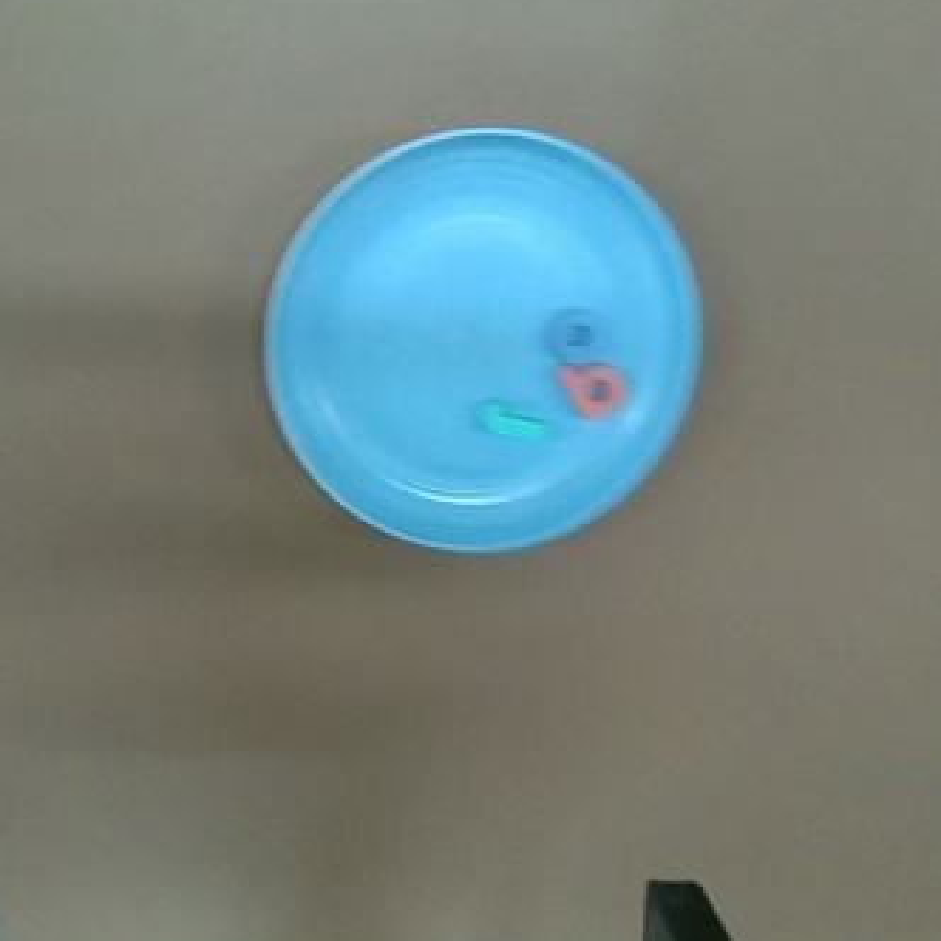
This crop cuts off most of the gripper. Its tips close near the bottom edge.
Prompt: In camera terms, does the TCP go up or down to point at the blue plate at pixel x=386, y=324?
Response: up

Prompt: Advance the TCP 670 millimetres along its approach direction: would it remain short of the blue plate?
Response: no

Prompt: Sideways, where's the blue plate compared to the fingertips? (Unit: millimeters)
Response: right 6 millimetres

